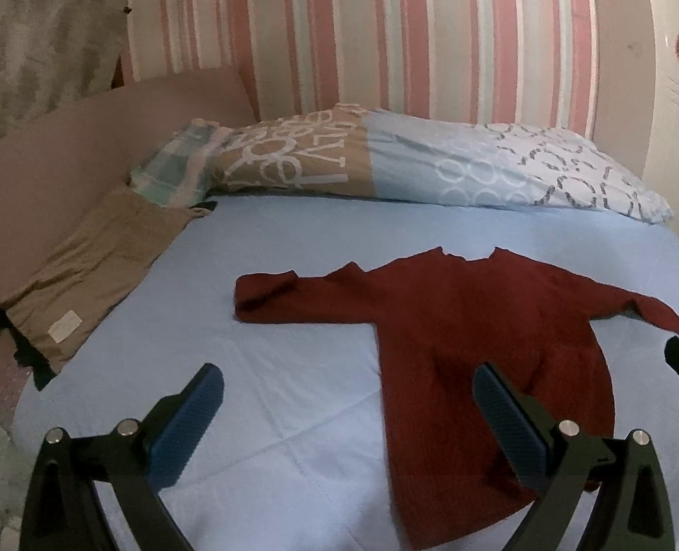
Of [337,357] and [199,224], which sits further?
[199,224]

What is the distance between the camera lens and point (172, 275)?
0.649m

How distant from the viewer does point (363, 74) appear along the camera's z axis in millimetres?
1456

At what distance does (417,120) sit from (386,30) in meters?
0.735

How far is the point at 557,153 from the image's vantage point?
863mm

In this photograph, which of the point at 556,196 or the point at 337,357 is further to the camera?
the point at 556,196

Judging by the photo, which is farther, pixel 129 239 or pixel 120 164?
pixel 120 164

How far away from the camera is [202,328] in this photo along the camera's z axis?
50.8 cm

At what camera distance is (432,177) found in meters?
0.809

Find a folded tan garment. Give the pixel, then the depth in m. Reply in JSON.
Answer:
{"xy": [95, 266], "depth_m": 0.609}

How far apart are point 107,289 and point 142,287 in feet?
0.325

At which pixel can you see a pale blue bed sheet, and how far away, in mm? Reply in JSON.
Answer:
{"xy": [258, 394], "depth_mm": 398}

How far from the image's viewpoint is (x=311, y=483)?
293 millimetres

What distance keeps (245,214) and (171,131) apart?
2.172 ft

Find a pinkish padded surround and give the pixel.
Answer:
(25, 187)

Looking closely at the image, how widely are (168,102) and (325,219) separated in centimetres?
99.1

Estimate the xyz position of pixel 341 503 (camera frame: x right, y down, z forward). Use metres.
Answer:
(0.000, 0.256, 0.272)

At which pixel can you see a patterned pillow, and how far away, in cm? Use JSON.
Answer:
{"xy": [395, 162], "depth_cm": 83.2}

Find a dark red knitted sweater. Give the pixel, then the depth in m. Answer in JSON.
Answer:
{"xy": [470, 336], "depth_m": 0.439}

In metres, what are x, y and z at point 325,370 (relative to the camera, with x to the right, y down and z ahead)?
(-0.021, 0.138, 0.429)

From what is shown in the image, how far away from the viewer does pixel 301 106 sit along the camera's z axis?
1.643 metres

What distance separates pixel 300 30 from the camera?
4.360 feet
